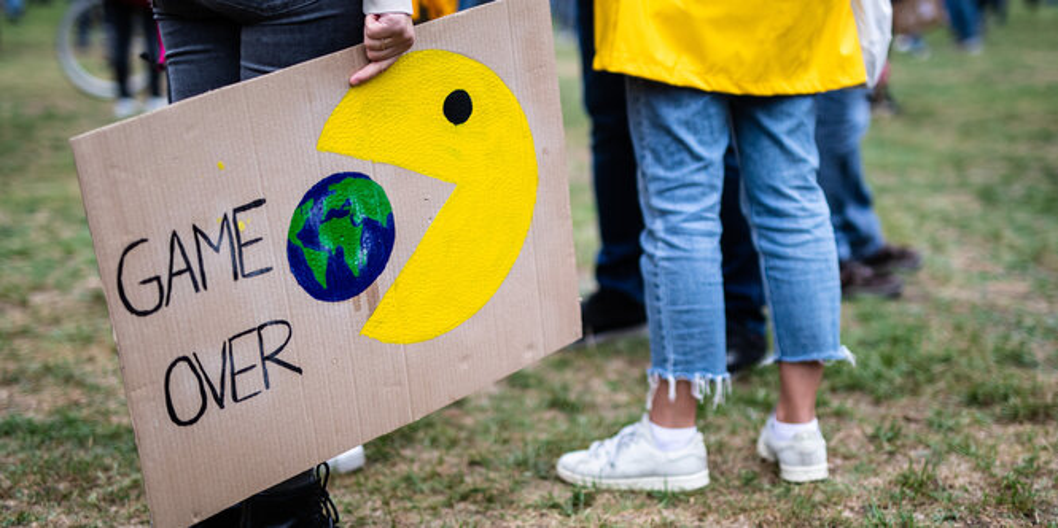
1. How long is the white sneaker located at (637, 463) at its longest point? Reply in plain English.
End to end, the white sneaker located at (637, 463) spans about 0.8 feet.
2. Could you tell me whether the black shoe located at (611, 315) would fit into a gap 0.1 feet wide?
no
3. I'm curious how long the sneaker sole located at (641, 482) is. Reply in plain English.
Taking its longest dimension, the sneaker sole located at (641, 482) measures about 0.8 feet.
